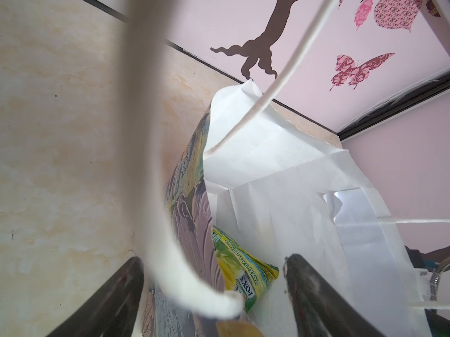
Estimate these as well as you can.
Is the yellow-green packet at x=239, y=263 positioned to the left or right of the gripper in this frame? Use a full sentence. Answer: Horizontally, the yellow-green packet at x=239, y=263 is offset from the gripper to the right.
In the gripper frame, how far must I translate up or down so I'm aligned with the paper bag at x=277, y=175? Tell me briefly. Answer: Move 1.7 in down.
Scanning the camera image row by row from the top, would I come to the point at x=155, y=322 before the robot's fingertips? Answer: No.
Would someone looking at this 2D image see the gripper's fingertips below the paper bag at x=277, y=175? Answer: Yes.
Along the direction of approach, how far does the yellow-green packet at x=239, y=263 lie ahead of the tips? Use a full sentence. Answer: The forward distance from the fingertips along the gripper's pointing direction to the yellow-green packet at x=239, y=263 is 4.4 in.
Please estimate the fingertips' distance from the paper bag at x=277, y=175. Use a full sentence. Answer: The paper bag at x=277, y=175 is located 7.4 in from the end effector's fingertips.
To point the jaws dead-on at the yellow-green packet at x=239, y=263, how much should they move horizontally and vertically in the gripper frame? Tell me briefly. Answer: Move 1.5 in right and 5.8 in down.
